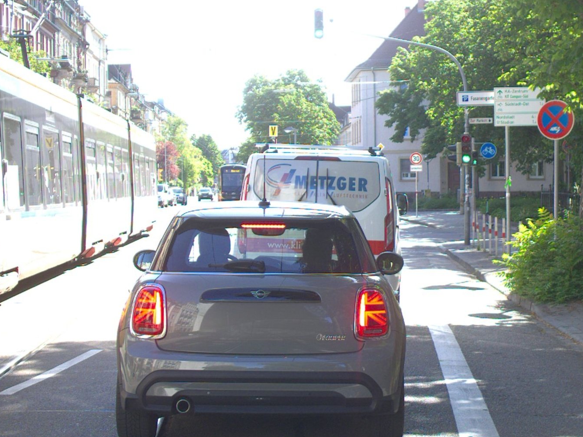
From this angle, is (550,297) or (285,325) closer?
(285,325)

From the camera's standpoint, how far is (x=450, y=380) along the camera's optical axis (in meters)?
12.1

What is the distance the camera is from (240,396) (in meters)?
8.21

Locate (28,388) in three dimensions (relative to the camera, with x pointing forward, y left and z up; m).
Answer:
(11.39, 2.01, -1.29)

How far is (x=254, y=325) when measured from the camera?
837cm

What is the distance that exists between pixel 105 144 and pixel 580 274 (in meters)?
12.8

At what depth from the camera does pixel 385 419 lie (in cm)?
835

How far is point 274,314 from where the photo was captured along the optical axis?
838 cm

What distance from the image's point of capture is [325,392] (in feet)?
27.2

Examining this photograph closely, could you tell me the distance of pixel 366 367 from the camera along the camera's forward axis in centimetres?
827

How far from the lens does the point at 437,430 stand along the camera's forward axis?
9387mm

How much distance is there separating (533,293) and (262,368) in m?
13.3

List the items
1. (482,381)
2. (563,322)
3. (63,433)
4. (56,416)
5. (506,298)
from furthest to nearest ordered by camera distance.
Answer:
(506,298), (563,322), (482,381), (56,416), (63,433)

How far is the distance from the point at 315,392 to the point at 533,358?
622cm

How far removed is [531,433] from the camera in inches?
375

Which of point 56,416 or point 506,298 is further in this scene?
point 506,298

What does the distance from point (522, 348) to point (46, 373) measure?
5.05 m

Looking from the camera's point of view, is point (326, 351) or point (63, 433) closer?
point (326, 351)

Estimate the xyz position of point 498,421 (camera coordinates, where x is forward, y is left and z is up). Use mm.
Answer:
(10044, -1404, -1366)

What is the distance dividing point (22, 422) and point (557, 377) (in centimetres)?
500

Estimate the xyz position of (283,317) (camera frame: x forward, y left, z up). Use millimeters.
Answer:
(8331, 46, -551)

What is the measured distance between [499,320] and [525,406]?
7445mm

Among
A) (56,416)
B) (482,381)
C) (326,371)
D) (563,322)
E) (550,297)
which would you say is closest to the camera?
(326,371)
